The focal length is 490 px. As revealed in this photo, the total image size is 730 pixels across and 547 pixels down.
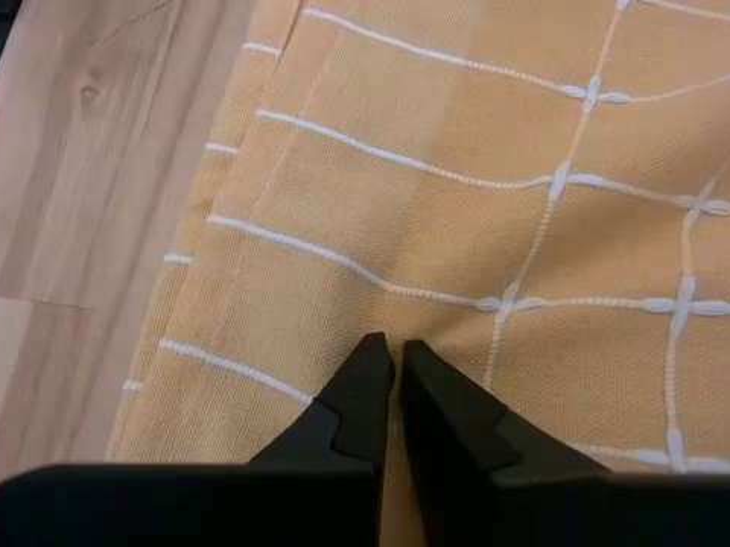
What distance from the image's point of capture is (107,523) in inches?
1.33

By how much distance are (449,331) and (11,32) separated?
0.404ft

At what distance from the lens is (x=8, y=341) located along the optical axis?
9.7 cm

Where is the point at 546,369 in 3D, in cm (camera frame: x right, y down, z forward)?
(3.8, 2.0, 10.5)

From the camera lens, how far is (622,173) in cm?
11.4

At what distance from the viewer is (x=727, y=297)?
0.352 ft

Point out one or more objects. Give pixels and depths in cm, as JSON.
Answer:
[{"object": "towel", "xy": [545, 259], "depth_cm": 11.1}]

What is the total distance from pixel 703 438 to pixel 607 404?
20 millimetres

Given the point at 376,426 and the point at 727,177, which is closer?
the point at 376,426

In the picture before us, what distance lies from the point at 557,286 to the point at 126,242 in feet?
0.305

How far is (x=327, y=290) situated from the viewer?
0.107 metres

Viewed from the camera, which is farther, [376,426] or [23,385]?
[23,385]

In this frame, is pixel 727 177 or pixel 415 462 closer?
pixel 415 462

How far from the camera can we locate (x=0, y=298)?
3.87 inches

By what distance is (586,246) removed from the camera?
11.1cm

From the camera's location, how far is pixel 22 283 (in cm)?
9.9

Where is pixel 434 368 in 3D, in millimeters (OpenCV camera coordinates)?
(12, 17, 89)

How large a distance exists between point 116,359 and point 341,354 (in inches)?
1.80
